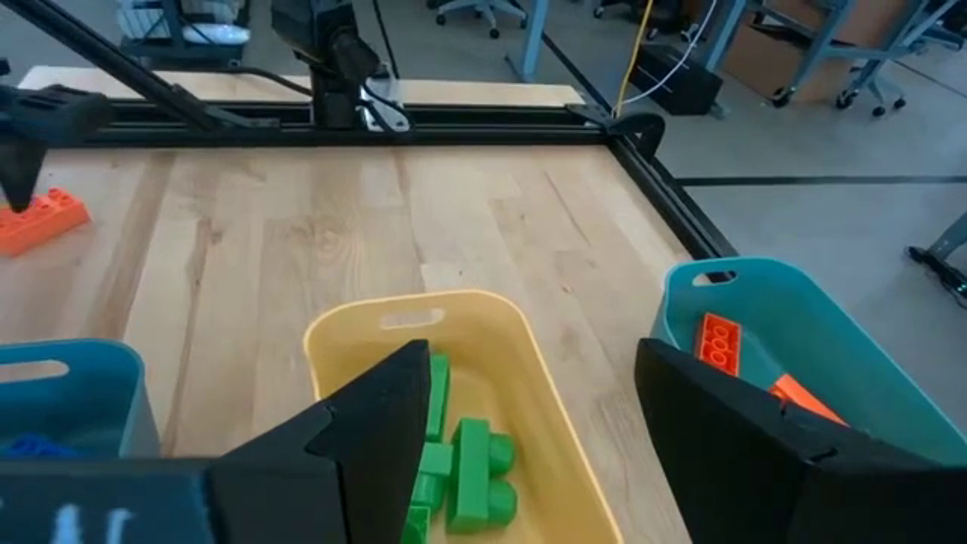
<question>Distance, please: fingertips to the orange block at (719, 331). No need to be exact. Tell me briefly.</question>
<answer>My estimate: 37 centimetres.</answer>
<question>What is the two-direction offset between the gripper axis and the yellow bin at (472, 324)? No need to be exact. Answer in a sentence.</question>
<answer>In the end effector's frame, pointing the fingers straight at the yellow bin at (472, 324) calls for a shift of 2 centimetres to the left and 10 centimetres down.</answer>
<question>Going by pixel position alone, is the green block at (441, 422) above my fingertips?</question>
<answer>No.</answer>
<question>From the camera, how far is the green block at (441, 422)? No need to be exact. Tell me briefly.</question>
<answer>About 32 centimetres.</answer>
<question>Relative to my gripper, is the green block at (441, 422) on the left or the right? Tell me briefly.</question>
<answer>Left, no doubt.</answer>
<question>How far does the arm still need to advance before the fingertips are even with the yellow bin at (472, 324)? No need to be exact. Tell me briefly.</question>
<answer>22 centimetres more.</answer>
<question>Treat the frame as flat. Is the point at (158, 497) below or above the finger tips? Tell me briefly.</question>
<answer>The point at (158, 497) appears below the finger tips in the frame.</answer>
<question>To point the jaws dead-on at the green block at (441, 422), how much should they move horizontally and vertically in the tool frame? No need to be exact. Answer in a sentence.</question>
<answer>It's 4 centimetres to the left and 15 centimetres down in the gripper's frame.</answer>
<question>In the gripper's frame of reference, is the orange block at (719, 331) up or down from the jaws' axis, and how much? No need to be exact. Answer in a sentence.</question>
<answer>You'd move 14 centimetres down.</answer>
